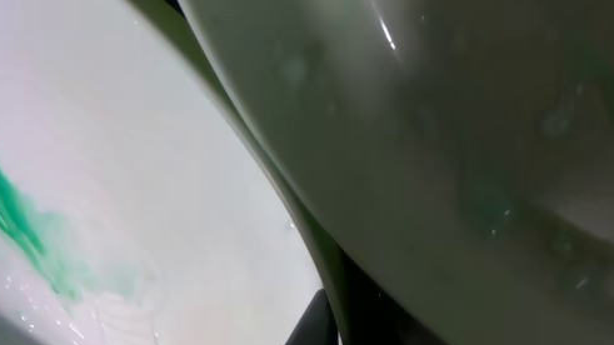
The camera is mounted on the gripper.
please estimate depth for the white plate at 133,138 -> 95 mm, roughly.
Of point 125,288 and point 140,180, which sits deeper in the scene? -> I think point 125,288.
What distance separates point 144,315 from point 128,18? -> Roughly 96 mm in a straight line.
Is point 36,283 out past 300 mm from the camera? -> No
Guess how far point 318,193 is from the lens. -> Approximately 80 mm.
What's the camera depth reading for point 144,315? -> About 134 mm.
Tell me the distance from the viewpoint to point 128,18. -> 78 mm from the camera.
